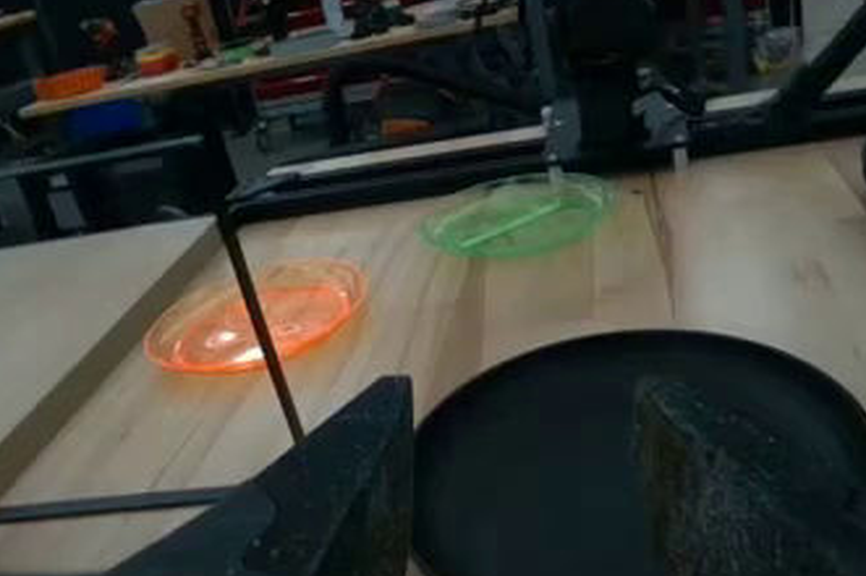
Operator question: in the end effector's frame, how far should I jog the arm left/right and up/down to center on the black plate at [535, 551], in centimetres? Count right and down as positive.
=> 1.9, 16.3
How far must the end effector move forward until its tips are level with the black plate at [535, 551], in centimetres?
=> 18.3
